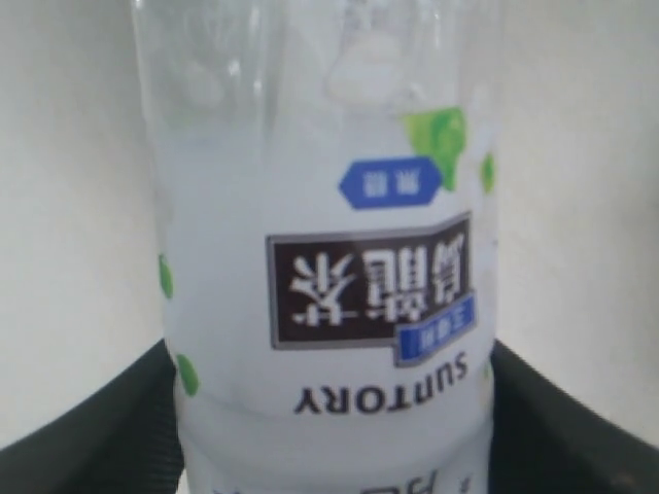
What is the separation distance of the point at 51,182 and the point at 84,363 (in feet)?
0.199

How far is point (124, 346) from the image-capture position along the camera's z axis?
6.47 inches

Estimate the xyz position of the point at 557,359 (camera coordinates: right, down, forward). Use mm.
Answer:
(66, 38, 146)

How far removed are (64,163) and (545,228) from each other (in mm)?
137

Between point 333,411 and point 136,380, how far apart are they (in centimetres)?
3.4

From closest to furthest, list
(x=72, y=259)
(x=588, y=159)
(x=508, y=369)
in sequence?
(x=508, y=369), (x=588, y=159), (x=72, y=259)

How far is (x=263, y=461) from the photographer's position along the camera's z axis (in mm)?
67

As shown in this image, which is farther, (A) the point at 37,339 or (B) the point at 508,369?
(A) the point at 37,339

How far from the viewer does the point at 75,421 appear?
0.071 m

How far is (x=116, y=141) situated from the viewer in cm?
14.5

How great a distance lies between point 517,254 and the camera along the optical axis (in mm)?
140

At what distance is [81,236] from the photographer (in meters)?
0.155

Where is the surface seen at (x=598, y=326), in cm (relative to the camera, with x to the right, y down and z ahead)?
(7.5, 2.8, 14.2)

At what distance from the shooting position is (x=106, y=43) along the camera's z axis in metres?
0.137

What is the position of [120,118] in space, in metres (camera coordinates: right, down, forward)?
(-0.058, -0.030, 0.143)

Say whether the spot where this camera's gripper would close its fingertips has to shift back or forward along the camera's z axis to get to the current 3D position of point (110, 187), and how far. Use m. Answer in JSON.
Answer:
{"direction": "forward", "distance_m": 0.029}

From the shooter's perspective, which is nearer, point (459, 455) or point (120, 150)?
point (459, 455)

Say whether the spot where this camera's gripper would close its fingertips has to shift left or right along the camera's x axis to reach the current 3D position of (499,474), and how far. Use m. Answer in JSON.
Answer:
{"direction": "right", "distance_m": 0.027}

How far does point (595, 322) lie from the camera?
142 millimetres

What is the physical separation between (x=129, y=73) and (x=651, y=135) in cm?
13.6

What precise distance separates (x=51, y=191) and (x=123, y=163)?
2.5 centimetres

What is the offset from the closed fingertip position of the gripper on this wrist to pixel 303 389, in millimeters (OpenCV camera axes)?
(-5, -12, -53)

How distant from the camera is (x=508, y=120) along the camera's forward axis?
0.130 metres

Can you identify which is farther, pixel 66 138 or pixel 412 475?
pixel 66 138

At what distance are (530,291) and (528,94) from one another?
0.054m

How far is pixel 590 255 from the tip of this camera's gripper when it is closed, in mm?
75

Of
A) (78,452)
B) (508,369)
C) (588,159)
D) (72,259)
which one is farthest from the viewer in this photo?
(72,259)
